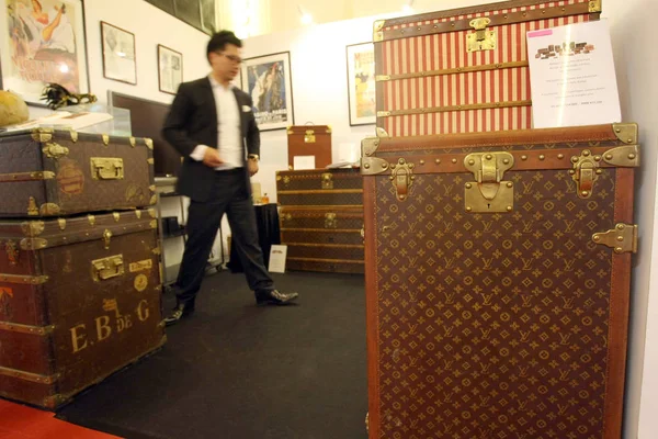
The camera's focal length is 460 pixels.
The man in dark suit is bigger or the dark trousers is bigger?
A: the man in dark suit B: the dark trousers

A

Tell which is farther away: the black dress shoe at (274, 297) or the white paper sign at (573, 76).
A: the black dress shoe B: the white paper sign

A

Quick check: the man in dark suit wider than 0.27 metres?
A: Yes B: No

A

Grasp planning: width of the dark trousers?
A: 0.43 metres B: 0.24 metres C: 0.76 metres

A

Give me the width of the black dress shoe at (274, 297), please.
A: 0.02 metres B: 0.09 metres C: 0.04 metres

B

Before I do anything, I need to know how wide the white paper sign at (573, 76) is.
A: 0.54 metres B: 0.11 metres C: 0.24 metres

C

